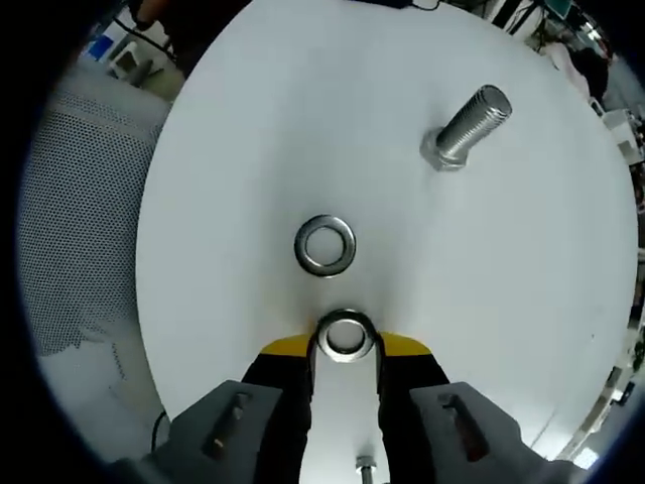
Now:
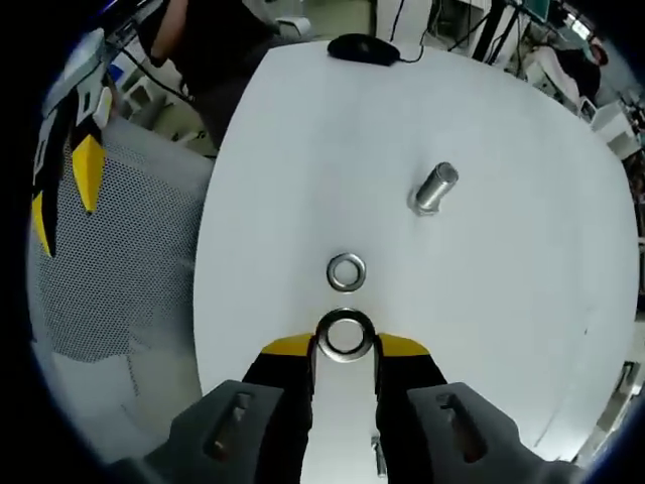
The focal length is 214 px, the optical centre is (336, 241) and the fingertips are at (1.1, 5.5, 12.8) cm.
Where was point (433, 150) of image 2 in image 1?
[453, 94]
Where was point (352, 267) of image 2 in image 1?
[335, 239]
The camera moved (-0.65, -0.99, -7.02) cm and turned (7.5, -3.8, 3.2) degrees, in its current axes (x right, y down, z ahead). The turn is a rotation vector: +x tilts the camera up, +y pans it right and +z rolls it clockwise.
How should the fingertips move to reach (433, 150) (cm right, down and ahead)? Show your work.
In image 1: (453, 94)
Lens distortion: too large to triangulate
Estimated depth ≈ 20.8 cm
Right of the camera ≈ 11.0 cm
Down from the camera ≈ -10.2 cm
Offset = (right, down, depth) - fingertips = (11.0, -10.2, 20.8) - (1.1, 5.5, 12.8) = (9.9, -15.7, 8.0) cm
Would closing now pinch that exact spot? no
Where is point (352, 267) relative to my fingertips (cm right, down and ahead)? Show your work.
In image 1: (335, 239)
Lens distortion: small
Without the rotation = (335, 239) rotated by (-7.5, 3.8, -3.2) degrees = (350, 267)
Disparity in x = 350 - 352 = -2 px, too small to triangulate
Estimated depth ≈ 19.7 cm
Right of the camera = (x - centre x) * depth / focal length = (352 - 336) * 19.7 / 214 = 1.5 cm
Down from the camera = (y - centre y) * depth / focal length = (267 - 241) * 19.7 / 214 = 2.4 cm
Offset = (right, down, depth) - fingertips = (1.5, 2.4, 19.7) - (1.1, 5.5, 12.8) = (0.4, -3.1, 6.9) cm
Would closing now pinch that exact spot? no
